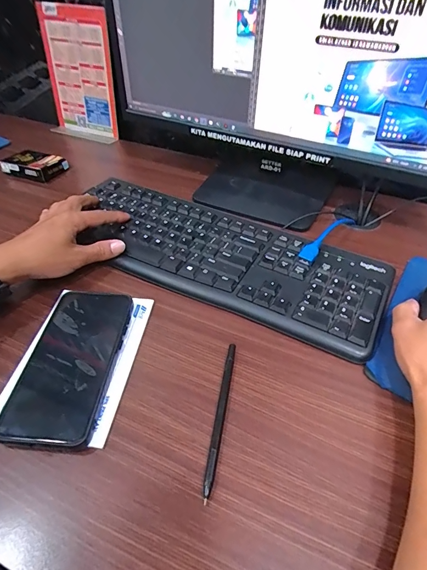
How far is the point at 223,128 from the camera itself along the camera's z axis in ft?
1.71

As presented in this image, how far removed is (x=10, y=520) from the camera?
256mm

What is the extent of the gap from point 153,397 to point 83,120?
0.66 m

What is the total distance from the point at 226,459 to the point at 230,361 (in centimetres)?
9.1

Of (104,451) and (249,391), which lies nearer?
(104,451)

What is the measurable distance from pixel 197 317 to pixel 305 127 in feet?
0.96

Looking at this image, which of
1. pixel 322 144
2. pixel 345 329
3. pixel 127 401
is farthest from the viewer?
pixel 322 144

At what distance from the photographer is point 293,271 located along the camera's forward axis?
1.344 ft

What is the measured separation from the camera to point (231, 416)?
30.6cm

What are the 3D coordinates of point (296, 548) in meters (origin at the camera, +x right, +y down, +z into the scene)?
(0.057, 0.181, 0.242)

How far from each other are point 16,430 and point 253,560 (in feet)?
0.68

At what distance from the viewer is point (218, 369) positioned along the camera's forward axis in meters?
0.34

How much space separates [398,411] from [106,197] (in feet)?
1.49

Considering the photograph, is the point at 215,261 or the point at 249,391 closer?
the point at 249,391

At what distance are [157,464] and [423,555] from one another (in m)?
0.18

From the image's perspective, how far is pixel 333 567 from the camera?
0.23 m

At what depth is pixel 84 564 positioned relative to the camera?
9.27 inches

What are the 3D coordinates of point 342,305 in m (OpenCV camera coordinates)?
(0.136, 0.021, 0.372)

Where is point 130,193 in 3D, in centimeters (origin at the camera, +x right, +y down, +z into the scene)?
(-12.6, -13.9, 53.3)

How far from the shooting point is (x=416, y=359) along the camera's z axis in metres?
0.29

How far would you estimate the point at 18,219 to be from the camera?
0.53 metres

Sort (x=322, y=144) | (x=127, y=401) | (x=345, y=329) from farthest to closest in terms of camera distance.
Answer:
(x=322, y=144), (x=345, y=329), (x=127, y=401)

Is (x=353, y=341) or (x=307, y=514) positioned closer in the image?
(x=307, y=514)
